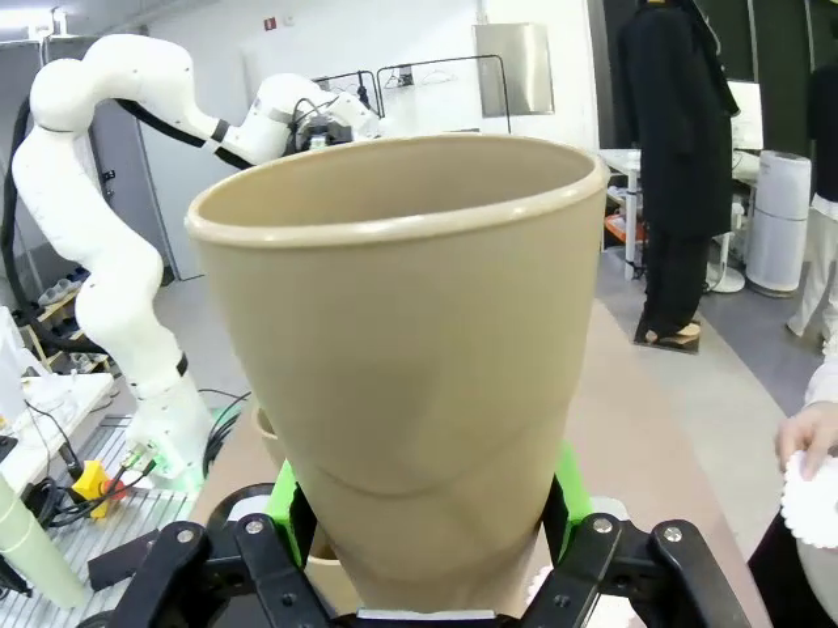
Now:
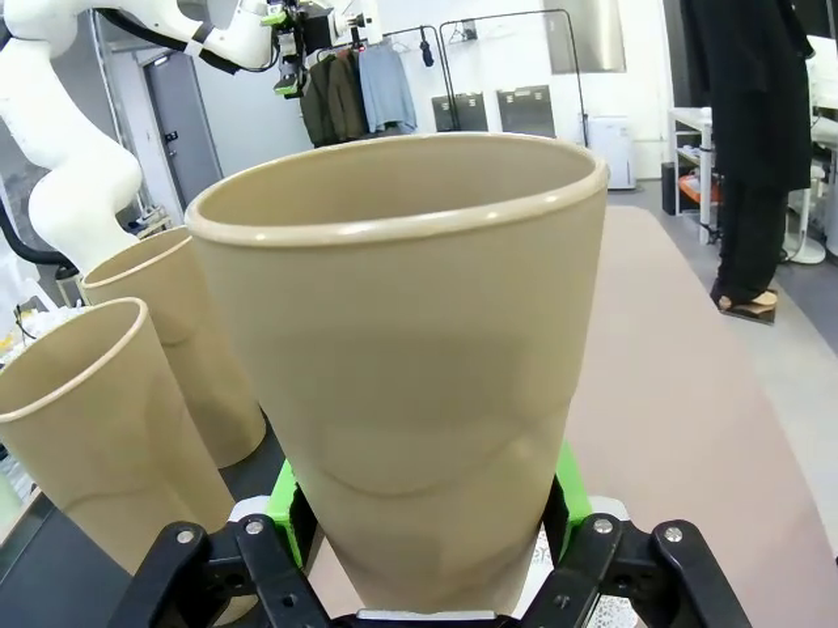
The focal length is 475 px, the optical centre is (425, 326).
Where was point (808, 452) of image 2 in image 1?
[735, 464]
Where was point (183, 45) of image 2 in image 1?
[201, 142]
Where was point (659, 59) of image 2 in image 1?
[586, 101]
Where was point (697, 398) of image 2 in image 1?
[654, 459]
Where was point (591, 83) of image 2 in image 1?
[520, 125]
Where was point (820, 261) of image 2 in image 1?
[739, 289]
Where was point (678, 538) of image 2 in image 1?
on the gripper
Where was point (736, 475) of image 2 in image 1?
[682, 506]
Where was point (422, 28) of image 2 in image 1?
[360, 73]
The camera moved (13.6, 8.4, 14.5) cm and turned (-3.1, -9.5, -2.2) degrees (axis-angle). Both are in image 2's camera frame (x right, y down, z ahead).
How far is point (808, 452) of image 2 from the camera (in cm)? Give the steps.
Same point in image 1: (735, 464)
Lens distortion: too large to triangulate
Depth ≈ 104.3 cm
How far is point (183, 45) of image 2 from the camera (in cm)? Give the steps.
Same point in image 1: (201, 142)
Lens distortion: too large to triangulate
Depth ≈ 60.6 cm
